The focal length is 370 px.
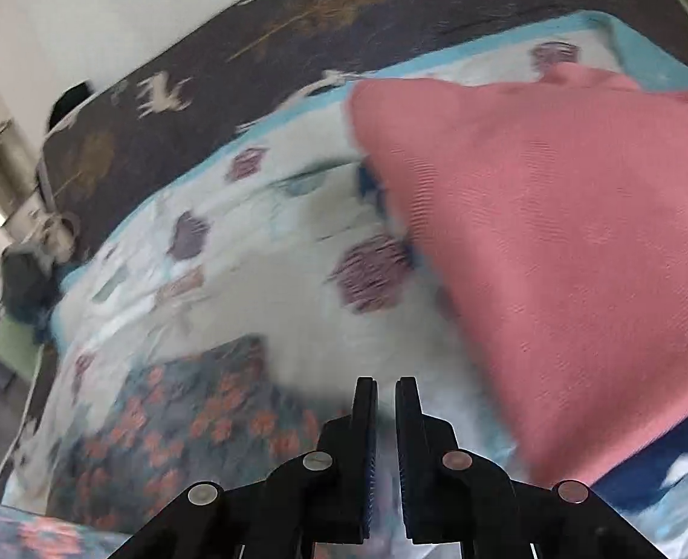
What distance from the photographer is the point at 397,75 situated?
0.561 metres

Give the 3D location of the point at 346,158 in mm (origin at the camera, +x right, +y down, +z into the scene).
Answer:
(1, -173, 517)

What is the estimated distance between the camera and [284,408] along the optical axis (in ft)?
0.694

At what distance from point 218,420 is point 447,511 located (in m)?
0.214

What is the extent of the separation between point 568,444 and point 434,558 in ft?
0.307

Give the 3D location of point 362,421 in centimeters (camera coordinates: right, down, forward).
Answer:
(0.4, 3.9, 9.7)

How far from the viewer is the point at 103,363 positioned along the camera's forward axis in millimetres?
425

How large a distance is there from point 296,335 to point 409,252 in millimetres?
105

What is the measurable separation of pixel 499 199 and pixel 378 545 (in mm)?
147

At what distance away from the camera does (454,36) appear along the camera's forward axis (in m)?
0.548

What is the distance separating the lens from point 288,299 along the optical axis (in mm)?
313

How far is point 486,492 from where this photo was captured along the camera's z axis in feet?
0.205

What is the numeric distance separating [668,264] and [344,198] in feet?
1.329

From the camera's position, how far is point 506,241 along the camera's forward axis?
0.110 metres

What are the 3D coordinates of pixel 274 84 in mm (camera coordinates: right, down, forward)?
(-158, -417, 718)

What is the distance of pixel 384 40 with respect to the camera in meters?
0.611

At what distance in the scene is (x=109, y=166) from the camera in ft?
3.196

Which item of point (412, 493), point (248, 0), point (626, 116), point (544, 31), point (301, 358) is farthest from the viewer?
point (248, 0)

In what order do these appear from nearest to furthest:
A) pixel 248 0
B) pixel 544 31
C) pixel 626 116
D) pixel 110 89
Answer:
pixel 626 116 → pixel 544 31 → pixel 248 0 → pixel 110 89

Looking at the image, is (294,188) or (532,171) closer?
(532,171)

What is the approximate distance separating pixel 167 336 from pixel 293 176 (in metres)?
0.307

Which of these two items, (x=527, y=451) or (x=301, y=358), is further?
(x=301, y=358)
